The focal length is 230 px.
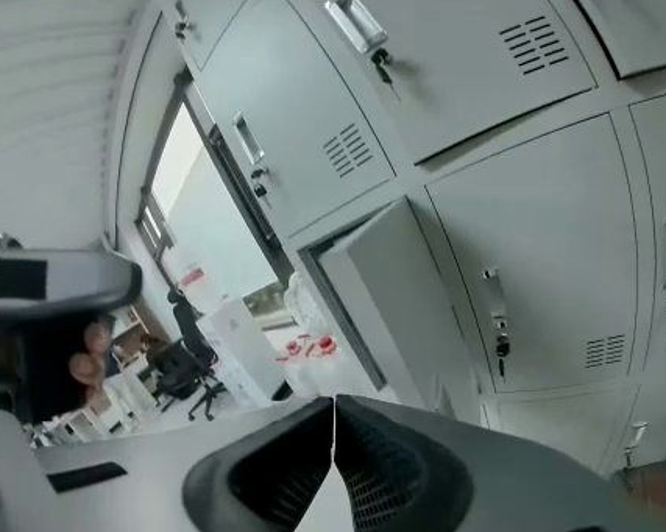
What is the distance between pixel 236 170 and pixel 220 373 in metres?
1.532

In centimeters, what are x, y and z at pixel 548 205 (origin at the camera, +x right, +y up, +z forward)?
(27.0, 8.0, 23.2)

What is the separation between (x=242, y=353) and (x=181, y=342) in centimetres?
121.3

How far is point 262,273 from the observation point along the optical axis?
1.889m

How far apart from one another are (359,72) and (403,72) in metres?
0.068

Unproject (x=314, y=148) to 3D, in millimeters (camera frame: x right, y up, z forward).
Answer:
(-31, 196, 375)

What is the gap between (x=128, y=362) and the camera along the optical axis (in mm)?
2981

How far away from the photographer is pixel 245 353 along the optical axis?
1445mm

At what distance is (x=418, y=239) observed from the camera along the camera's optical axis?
32.7 cm

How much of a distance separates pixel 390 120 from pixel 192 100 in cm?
193.4

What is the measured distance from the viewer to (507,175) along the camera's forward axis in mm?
248

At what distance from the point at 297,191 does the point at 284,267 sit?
128.2cm

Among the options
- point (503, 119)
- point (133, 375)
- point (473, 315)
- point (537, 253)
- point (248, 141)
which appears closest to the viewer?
point (503, 119)

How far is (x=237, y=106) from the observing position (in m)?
0.413

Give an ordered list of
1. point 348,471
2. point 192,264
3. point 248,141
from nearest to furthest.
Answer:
point 348,471 < point 248,141 < point 192,264

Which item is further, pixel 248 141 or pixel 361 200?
pixel 248 141

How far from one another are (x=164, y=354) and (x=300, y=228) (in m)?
2.587

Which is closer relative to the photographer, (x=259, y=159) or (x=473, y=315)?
(x=473, y=315)

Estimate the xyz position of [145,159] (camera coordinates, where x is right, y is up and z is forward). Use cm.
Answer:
(-206.2, 119.5, 210.8)

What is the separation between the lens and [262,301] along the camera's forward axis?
236.3 cm

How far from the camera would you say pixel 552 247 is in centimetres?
24.6

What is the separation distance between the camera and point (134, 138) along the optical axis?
1702 millimetres

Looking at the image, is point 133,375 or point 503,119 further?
point 133,375
